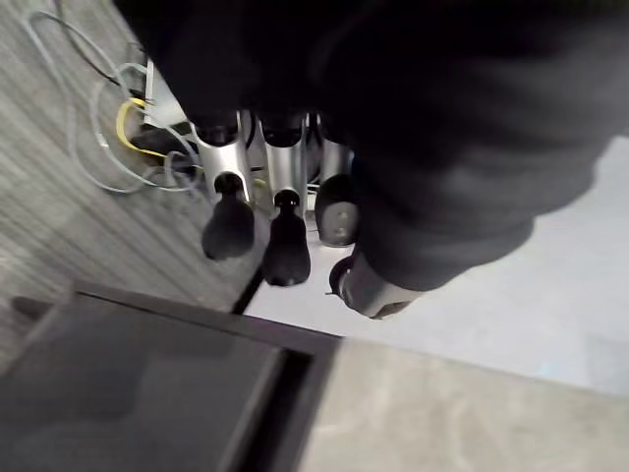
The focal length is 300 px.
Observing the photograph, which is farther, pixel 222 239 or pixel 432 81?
pixel 222 239

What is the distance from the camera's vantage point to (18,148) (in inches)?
19.24

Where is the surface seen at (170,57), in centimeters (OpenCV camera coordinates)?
(-3.7, -4.6, 7.2)

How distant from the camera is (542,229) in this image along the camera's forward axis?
2.323ft

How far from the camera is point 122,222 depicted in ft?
2.085

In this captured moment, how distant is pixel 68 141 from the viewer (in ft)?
1.795

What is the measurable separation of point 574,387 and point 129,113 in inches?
38.38

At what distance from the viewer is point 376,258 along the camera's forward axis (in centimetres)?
9.5

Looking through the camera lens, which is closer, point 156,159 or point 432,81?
point 432,81

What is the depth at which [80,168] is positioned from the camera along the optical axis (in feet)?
1.857

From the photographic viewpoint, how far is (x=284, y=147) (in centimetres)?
12.8

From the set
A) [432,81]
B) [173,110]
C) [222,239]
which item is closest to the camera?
[432,81]

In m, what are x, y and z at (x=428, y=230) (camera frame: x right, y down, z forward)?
(0.025, -0.004, 0.072)

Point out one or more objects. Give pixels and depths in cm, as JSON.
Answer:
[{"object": "floor", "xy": [59, 197], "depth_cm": 54.1}]

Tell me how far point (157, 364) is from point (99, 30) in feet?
2.253

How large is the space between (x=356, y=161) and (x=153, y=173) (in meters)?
0.744

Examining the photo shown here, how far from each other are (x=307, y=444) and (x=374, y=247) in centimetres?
12.5

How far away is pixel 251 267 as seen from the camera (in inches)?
38.06
